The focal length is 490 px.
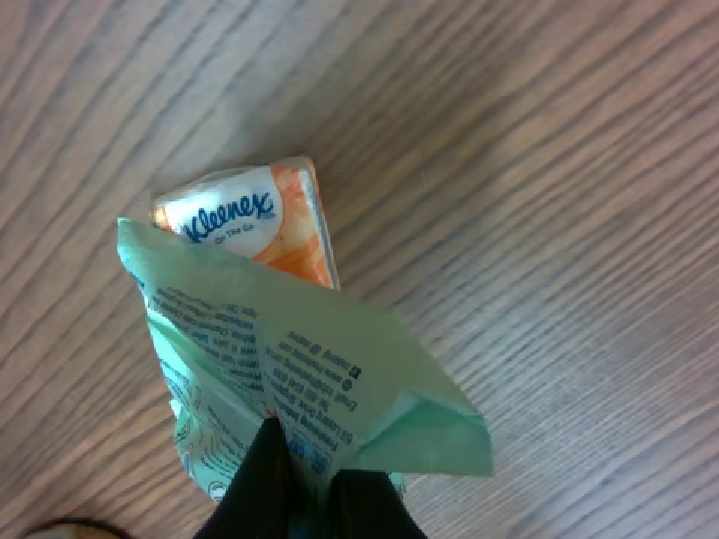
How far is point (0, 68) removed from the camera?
0.15 metres

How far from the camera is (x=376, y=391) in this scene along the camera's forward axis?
81 millimetres

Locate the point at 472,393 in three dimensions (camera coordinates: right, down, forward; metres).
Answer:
(0.046, 0.051, 0.203)

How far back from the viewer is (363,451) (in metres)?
0.08

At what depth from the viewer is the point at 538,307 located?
0.632 feet

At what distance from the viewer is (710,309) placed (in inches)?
7.82

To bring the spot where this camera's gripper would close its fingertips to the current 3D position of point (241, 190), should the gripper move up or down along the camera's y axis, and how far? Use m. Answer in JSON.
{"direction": "up", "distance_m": 0.059}

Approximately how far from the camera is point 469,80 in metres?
0.16

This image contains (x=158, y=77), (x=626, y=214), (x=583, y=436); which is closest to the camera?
(x=158, y=77)

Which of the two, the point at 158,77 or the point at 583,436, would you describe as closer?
the point at 158,77

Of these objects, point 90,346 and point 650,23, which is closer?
point 650,23

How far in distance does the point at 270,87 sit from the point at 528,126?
8.8 centimetres

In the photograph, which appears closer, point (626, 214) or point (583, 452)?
point (626, 214)

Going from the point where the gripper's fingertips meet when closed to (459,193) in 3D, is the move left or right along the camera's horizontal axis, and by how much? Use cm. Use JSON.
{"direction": "right", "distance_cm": 4.3}

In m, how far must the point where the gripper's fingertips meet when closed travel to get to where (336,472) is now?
0.02

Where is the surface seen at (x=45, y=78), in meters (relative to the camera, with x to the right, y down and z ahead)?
(-0.103, -0.063, 0.150)

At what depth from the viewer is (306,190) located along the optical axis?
15.9cm

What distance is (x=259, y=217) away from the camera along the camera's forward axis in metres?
0.15

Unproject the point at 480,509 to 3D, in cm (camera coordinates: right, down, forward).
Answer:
(5.4, 10.9, 22.5)

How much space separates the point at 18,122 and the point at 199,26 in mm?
70

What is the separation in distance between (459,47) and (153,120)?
103 mm

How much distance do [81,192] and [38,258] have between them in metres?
0.03

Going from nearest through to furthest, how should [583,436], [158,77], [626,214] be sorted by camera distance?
[158,77] < [626,214] < [583,436]

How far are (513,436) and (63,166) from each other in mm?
205

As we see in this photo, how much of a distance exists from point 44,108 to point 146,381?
107mm

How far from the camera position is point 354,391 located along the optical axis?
8.1cm

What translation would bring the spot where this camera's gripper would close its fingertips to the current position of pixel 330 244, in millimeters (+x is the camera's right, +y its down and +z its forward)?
(-3, -43, 81)
